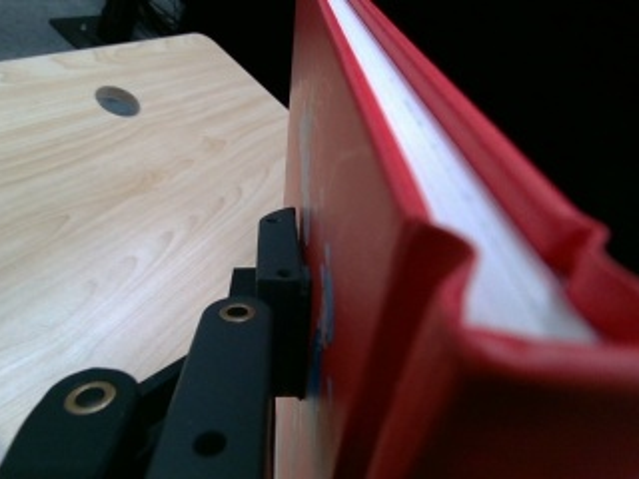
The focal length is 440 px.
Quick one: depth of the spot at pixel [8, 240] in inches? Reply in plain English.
12.2 inches from the camera.

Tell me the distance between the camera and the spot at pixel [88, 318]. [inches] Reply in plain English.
The spot at pixel [88, 318] sits about 12.3 inches away.

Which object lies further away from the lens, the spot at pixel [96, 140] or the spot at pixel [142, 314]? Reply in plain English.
The spot at pixel [96, 140].

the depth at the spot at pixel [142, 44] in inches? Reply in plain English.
Roughly 21.8 inches.

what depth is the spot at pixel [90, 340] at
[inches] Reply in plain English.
About 12.0 inches from the camera.

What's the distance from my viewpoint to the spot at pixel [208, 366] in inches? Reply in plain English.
Maybe 2.6 inches.

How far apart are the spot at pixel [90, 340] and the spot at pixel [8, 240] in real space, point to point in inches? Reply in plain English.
I'd say 4.0 inches.

